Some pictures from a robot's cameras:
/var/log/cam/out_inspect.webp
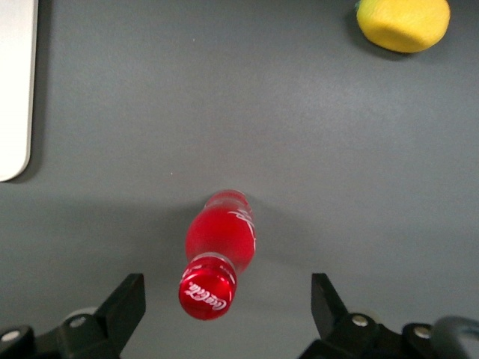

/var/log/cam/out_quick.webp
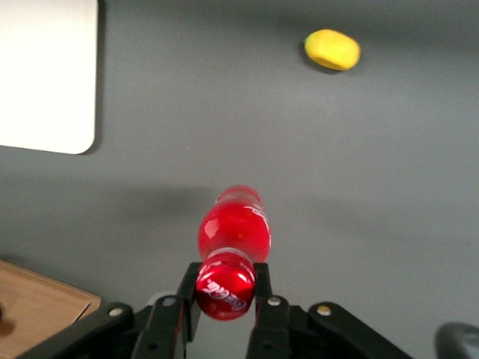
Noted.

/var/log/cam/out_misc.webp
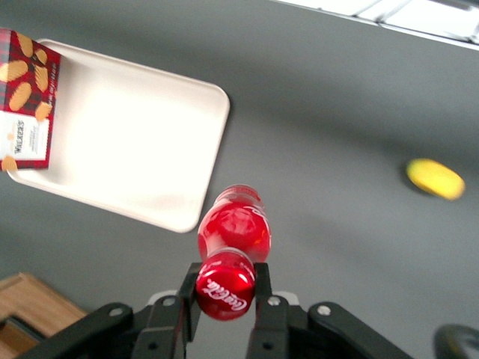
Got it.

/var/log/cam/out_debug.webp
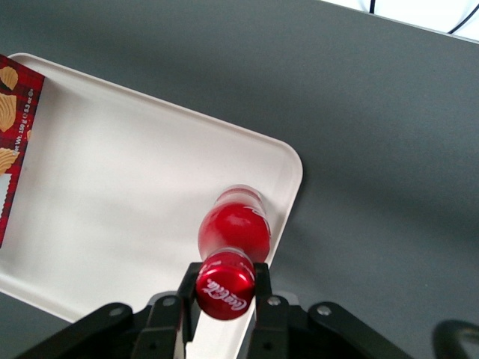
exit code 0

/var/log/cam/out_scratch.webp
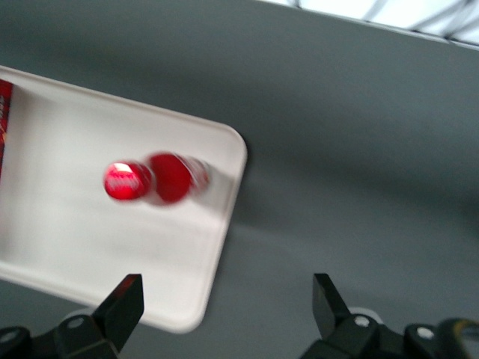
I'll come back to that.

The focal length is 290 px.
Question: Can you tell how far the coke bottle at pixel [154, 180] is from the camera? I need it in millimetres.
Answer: 217

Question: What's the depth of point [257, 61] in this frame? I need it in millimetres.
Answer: 361

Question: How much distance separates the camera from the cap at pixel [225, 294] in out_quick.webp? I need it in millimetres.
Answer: 128

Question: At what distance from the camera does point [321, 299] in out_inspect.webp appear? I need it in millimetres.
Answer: 111

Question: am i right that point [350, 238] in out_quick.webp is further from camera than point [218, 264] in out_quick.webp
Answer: yes

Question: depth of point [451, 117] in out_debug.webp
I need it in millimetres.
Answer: 300

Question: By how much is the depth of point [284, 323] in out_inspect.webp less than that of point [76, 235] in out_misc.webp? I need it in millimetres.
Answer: 197

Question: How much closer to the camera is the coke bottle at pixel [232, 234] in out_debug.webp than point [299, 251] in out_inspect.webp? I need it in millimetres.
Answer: 153

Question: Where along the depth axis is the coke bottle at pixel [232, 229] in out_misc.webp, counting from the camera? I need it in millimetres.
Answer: 176

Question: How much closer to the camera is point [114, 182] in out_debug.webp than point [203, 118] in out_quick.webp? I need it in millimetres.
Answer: 168

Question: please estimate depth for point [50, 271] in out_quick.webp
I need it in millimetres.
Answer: 537

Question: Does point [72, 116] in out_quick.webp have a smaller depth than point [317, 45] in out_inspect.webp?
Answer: no

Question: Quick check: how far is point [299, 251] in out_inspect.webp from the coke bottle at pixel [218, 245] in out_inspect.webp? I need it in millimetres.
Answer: 177

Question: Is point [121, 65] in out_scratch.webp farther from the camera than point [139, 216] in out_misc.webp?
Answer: no

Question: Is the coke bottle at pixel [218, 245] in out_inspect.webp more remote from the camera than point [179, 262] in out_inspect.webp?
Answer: no

